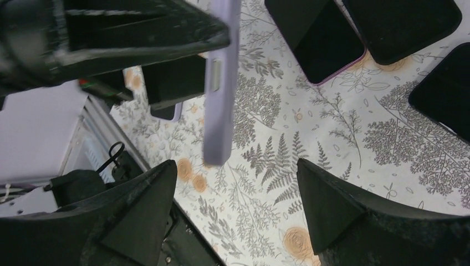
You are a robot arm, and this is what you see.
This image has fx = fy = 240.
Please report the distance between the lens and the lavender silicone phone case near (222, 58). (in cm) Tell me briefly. The camera sees the lavender silicone phone case near (222, 58) at a depth of 13.2 cm.
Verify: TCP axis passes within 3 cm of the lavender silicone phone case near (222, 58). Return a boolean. false
